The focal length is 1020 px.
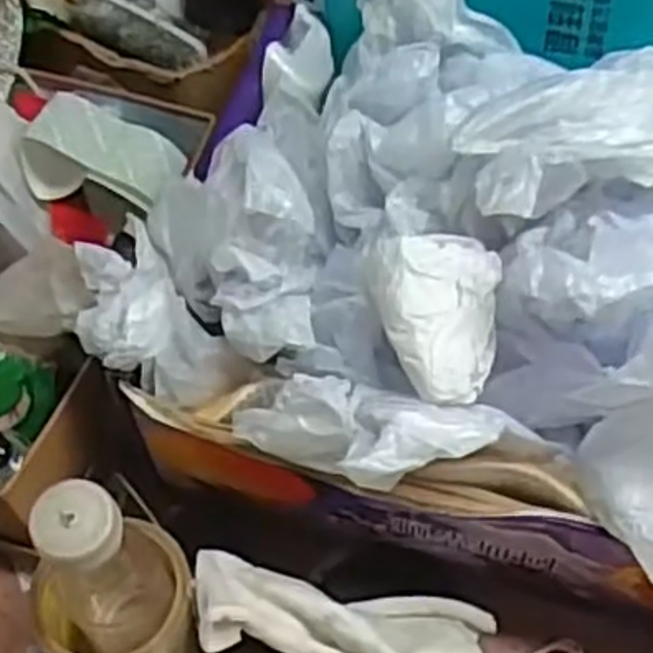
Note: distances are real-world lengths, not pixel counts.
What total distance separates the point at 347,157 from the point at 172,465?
0.21 m

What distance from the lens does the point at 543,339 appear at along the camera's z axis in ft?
1.65

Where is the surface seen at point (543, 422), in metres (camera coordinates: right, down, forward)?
(0.105, 0.047, 0.501)

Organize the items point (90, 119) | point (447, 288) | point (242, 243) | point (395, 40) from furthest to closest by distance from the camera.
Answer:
point (90, 119) > point (395, 40) > point (242, 243) > point (447, 288)

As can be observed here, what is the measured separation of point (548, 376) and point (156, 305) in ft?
0.66

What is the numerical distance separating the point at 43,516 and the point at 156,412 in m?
0.09

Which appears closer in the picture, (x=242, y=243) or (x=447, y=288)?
(x=447, y=288)

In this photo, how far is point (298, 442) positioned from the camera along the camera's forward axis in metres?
0.48

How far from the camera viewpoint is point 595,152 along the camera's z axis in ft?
1.50

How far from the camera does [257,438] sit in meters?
0.48

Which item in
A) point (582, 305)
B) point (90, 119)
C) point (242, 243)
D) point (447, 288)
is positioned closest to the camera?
point (582, 305)

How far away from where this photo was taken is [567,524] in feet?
1.61

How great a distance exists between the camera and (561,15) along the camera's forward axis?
615 millimetres

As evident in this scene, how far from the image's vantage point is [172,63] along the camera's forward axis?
2.328ft

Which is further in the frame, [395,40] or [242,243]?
[395,40]

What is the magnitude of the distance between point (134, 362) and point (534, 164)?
0.718ft

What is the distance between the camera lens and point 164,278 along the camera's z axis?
53.9 centimetres

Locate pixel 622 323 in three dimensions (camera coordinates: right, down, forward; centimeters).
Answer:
(13.8, -0.1, 48.3)

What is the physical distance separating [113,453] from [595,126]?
351 mm

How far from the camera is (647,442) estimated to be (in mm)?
465

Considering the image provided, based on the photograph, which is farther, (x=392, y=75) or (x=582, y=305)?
(x=392, y=75)

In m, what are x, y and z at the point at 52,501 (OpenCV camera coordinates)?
(-0.125, 0.080, 0.457)

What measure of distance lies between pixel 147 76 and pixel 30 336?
8.32 inches
